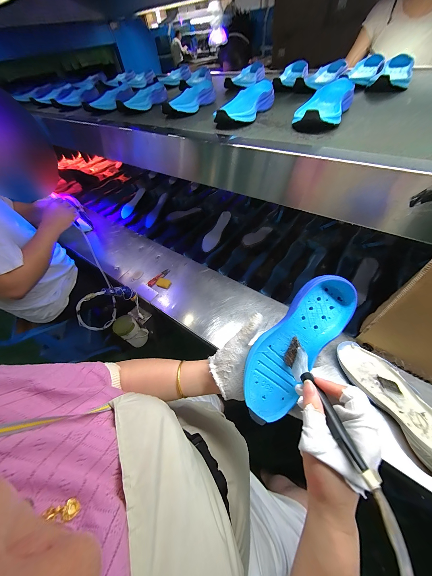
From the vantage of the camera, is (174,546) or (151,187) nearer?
(174,546)

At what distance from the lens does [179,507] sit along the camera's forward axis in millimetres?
190

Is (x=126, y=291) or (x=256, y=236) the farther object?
(x=256, y=236)

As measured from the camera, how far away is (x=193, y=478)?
22.3 centimetres

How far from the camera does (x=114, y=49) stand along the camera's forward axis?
1.272 meters

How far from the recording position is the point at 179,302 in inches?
27.95

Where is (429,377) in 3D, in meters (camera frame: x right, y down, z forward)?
(0.505, 0.213, 0.474)

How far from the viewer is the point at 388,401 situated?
456 millimetres

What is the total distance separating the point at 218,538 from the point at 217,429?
0.198m

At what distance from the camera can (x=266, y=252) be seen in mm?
860

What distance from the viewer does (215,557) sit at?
17.9 centimetres

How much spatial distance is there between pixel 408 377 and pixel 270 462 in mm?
779

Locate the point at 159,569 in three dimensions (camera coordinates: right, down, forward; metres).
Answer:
(-0.043, 0.214, 0.152)

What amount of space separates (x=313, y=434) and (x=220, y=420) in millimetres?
257

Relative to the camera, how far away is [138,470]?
7.74 inches

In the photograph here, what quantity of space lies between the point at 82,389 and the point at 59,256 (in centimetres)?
88.4

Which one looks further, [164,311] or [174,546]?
[164,311]

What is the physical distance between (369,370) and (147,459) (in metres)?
0.539

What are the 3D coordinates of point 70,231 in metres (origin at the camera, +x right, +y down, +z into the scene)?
(-0.679, -0.265, 0.937)

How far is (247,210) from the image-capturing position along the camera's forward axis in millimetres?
1061

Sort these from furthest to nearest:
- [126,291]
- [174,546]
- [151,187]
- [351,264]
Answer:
[151,187]
[351,264]
[126,291]
[174,546]

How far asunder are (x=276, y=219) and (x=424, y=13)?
3.272 feet

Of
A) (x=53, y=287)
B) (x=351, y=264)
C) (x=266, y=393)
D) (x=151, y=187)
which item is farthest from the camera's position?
(x=151, y=187)
